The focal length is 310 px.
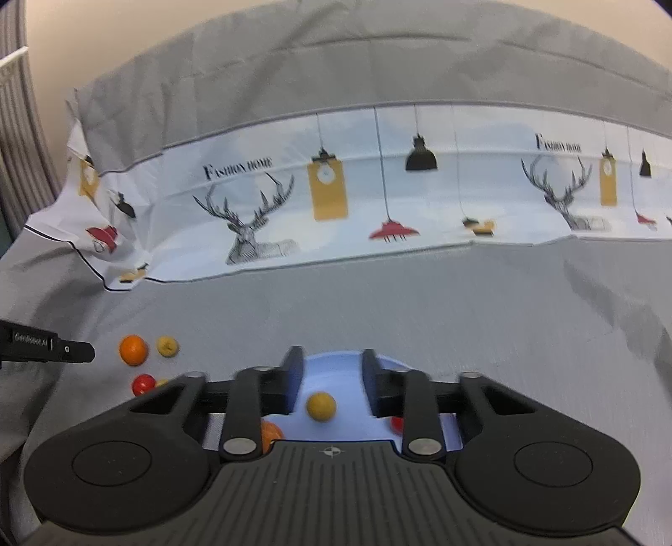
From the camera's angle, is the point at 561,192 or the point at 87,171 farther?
the point at 561,192

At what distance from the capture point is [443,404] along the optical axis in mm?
87

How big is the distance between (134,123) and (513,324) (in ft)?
2.381

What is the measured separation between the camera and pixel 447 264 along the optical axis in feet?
1.371

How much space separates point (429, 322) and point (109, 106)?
2.392ft

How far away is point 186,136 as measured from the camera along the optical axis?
1.596 feet

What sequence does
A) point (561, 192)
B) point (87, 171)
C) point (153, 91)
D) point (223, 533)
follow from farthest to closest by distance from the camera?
point (561, 192) → point (153, 91) → point (87, 171) → point (223, 533)

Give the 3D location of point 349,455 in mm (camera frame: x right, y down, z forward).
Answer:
(3, 34, 55)

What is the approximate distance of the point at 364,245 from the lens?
48.5 centimetres

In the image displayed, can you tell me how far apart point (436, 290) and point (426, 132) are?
290mm

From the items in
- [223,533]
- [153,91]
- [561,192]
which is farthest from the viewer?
[561,192]

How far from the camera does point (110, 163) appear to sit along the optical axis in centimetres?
50.5

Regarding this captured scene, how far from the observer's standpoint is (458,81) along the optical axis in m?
0.437

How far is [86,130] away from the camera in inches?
18.92

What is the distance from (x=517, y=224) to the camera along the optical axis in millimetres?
466

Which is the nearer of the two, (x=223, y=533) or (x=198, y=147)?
(x=223, y=533)

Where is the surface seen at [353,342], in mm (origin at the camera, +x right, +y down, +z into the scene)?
(23, 67, 340)

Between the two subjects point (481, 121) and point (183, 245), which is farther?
point (183, 245)

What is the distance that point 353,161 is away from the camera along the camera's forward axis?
51.7 cm

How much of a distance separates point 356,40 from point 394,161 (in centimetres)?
23.1

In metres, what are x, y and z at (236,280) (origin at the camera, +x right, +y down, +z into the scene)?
(-0.144, -0.001, 0.457)

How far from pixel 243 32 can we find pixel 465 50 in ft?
1.297

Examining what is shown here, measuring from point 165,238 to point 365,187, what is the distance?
0.410m
